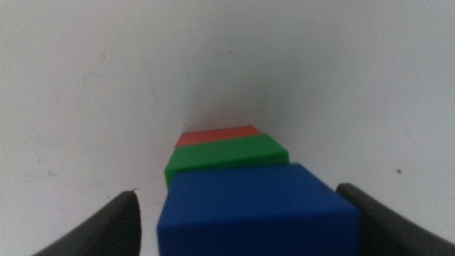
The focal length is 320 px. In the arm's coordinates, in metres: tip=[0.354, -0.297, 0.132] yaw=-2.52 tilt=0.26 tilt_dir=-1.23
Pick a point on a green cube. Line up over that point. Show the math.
Green cube: pixel (252, 150)
Where the gripper would land: (241, 206)
Gap right in the picture ≈ 0.010 m
Gap up in the picture ≈ 0.012 m
Picture right, in the arm's axes = (cos(yaw), sin(yaw)) = (cos(-2.52), sin(-2.52)) = (-0.813, -0.582)
Picture up, in the arm's axes = (-sin(yaw), cos(yaw)) = (0.582, -0.813)
Move = gap right * picture right + gap up * picture up = 0.010 * (-0.813, -0.582) + 0.012 * (0.582, -0.813) = (-0.001, -0.016) m
Target = tip + move = (0.354, -0.297) + (-0.001, -0.016) = (0.353, -0.313) m
Length of the move = sqrt((-0.001)^2 + (-0.016)^2) = 0.016 m
Lined up before the move (within 0.02 m)? 0.016 < 0.02, so yes
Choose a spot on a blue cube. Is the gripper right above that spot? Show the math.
Blue cube: pixel (261, 210)
Where the gripper would land: (241, 206)
Gap right in the picture ≈ 0.004 m
Gap up in the picture ≈ 0.007 m
Picture right, in the arm's axes = (cos(yaw), sin(yaw)) = (cos(-2.52), sin(-2.52)) = (-0.813, -0.582)
Picture up, in the arm's axes = (-sin(yaw), cos(yaw)) = (0.582, -0.813)
Move = gap right * picture right + gap up * picture up = 0.004 * (-0.813, -0.582) + 0.007 * (0.582, -0.813) = (0.001, -0.008) m
Target = tip + move = (0.354, -0.297) + (0.001, -0.008) = (0.355, -0.305) m
Length of the move = sqrt(0.001^2 + (-0.008)^2) = 0.008 m
Lined up (within 0.02 m)? 0.008 < 0.02, so yes
